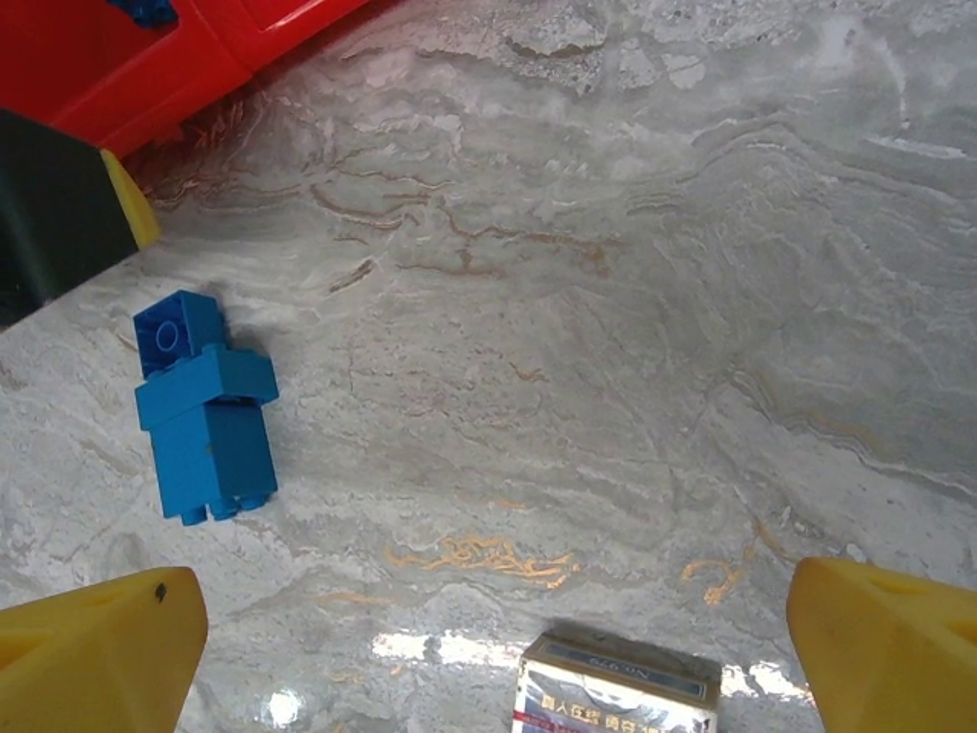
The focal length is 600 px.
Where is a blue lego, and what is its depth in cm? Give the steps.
Location: (205, 390)
Edge pixels: (140, 415), (277, 392)
Apparent size = sqrt((277 - 140)**2 + (415 - 392)**2) = 139 px
Actual size ~ 5.5 cm
Distance = focal length * actual size / apparent size = 600 * 5.5 / 139 = 23.7 cm
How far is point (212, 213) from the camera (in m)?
0.288
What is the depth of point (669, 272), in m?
0.201
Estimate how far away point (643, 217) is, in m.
0.207
